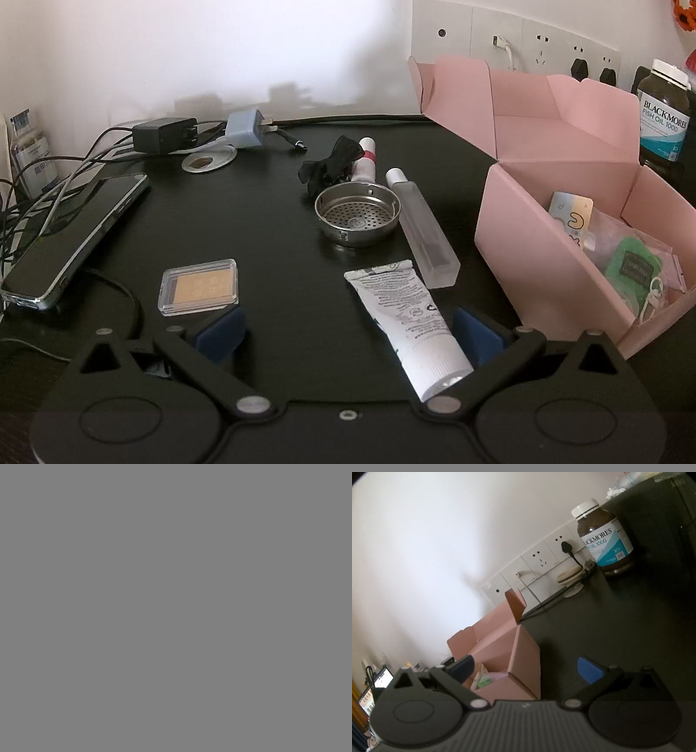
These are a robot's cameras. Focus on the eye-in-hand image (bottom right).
What is the distance between the camera and the pink box near (524, 659)?

19.8 cm

What is the distance between the camera and the spot at (489, 624)?

39.8 cm

What is the distance between the camera and the wall sockets near (541, 558)?

45.5 cm

What is the distance between the camera and the spot at (397, 590)?

54.9 cm

What is the distance between the camera and the spot at (530, 637)?

25.8 cm

What is the distance between the camera and the spot at (563, 687)?

16.6 cm

